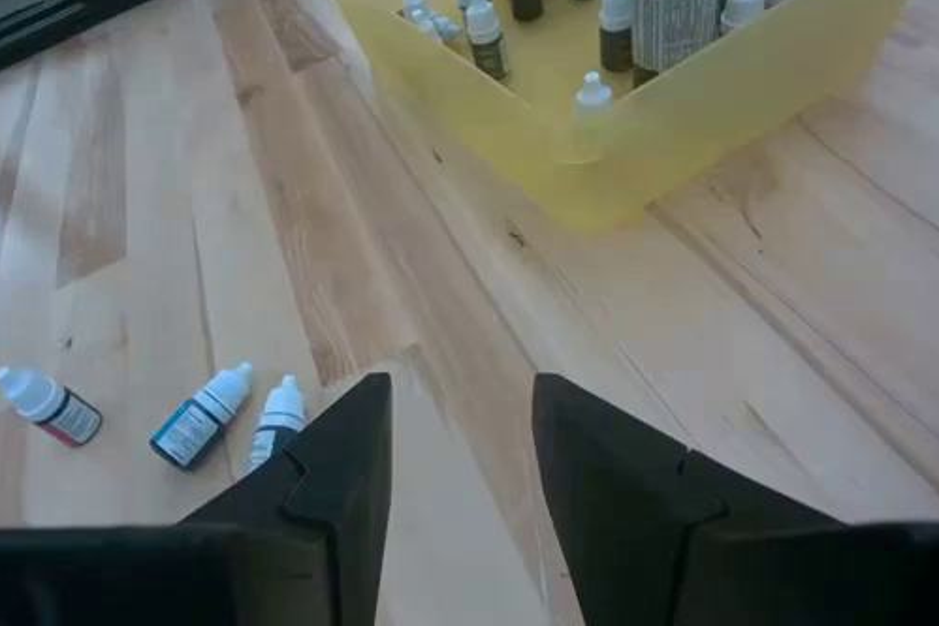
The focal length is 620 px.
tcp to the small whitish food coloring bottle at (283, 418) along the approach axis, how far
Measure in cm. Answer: Close to 10.0 centimeters.
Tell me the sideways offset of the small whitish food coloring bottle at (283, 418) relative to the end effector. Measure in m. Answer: For the small whitish food coloring bottle at (283, 418): 0.056 meters to the left.
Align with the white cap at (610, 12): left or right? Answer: Right for the white cap at (610, 12).
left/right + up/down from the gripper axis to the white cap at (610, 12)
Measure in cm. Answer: To line the gripper up with the white cap at (610, 12) in its own frame, it should move 8.9 centimeters to the right and 7.9 centimeters up.
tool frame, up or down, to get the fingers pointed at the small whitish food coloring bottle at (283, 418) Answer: For pointing at the small whitish food coloring bottle at (283, 418), the required vertical shift in the end effector's frame is down.
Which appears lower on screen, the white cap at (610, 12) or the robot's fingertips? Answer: The robot's fingertips are lower in the picture.
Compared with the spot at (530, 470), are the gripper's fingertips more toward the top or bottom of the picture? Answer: The gripper's fingertips are nearer the top of the picture than the spot at (530, 470).
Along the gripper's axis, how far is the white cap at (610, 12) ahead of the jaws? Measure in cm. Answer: About 23.2 centimeters.
